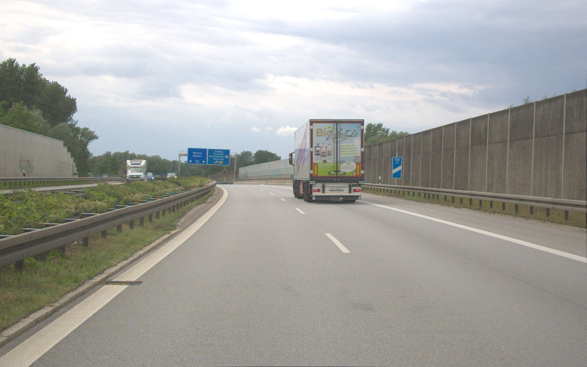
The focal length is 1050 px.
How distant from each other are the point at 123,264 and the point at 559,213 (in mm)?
19700

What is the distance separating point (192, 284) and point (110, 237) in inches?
240

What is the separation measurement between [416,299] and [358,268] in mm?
3973

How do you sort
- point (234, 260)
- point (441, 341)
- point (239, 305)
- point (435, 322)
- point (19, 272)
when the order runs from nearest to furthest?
point (441, 341) → point (435, 322) → point (239, 305) → point (19, 272) → point (234, 260)

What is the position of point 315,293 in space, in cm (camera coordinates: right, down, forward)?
(30, 142, 1320)

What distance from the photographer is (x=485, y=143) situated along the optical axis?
2020 inches

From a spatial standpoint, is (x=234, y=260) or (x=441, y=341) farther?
(x=234, y=260)

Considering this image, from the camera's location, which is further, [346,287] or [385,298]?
[346,287]

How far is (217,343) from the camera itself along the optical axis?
930cm

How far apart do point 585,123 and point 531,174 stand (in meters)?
7.19

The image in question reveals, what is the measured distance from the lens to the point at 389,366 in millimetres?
8225

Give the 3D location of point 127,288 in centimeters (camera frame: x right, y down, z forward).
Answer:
(-212, 140, 1355)

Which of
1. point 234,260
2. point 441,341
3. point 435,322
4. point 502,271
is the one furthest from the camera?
point 234,260

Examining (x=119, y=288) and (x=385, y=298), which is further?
(x=119, y=288)

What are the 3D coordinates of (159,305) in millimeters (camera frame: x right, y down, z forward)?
(-1498, 1418, 11869)

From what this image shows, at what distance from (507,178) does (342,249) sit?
89.2ft

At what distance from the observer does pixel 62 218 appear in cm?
1617

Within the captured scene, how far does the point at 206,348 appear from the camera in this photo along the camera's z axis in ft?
29.6

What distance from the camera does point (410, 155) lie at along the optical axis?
258ft

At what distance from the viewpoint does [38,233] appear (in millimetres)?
13000

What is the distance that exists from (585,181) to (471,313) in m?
25.2

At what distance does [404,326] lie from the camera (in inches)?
410

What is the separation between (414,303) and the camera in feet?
40.0
